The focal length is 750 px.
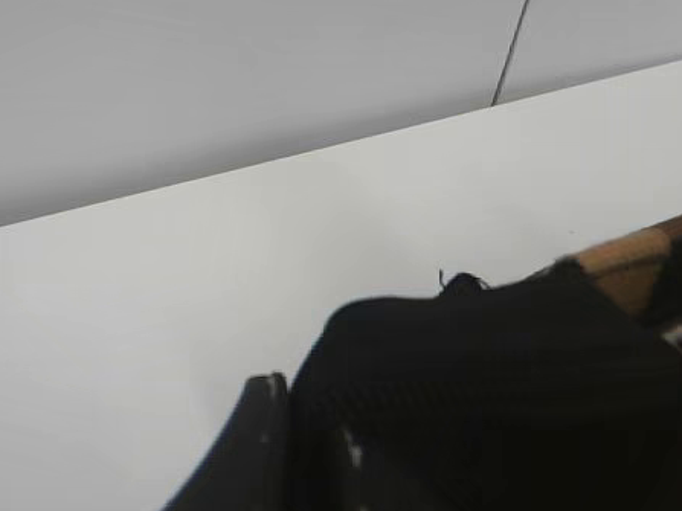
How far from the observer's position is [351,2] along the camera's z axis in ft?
1.446

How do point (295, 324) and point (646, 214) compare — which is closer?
point (295, 324)

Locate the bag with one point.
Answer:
(516,414)

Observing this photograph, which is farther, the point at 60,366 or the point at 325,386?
the point at 60,366

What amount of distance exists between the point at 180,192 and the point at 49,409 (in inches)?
6.13

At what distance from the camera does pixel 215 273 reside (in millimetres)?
398

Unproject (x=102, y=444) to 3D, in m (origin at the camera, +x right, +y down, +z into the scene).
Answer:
(-0.103, 0.082, 0.322)

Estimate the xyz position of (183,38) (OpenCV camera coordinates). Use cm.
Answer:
(-8.6, -11.8, 40.3)

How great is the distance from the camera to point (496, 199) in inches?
18.62

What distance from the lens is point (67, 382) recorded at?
340mm

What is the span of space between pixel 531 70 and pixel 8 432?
1.410ft

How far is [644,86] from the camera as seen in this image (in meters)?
0.589

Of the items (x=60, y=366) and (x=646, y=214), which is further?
(x=646, y=214)

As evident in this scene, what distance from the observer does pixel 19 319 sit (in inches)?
14.16

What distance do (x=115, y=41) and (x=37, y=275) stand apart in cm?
12.8

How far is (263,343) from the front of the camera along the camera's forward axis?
1.215ft

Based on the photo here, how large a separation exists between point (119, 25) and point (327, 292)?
176 mm

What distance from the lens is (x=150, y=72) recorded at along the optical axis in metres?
0.407
